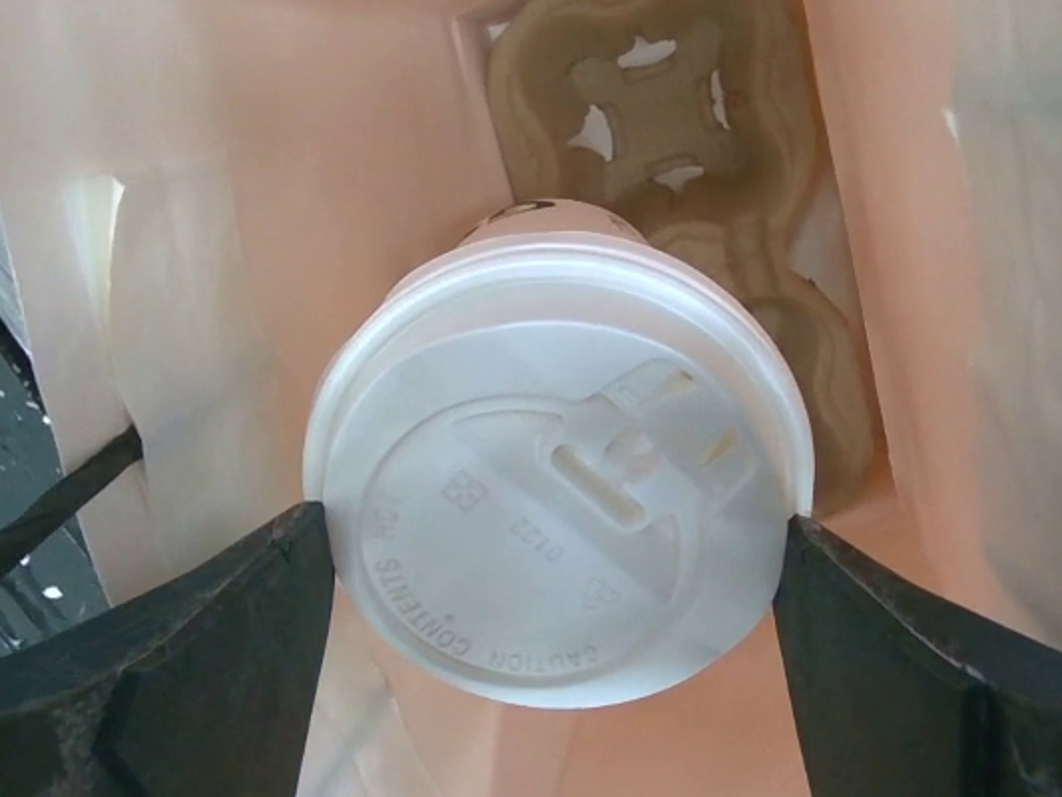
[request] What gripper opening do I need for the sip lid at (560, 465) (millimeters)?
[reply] 81 millimeters.
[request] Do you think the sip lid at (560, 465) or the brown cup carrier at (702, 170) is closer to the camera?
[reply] The sip lid.
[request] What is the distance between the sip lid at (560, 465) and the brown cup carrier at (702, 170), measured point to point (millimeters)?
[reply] 198 millimeters.
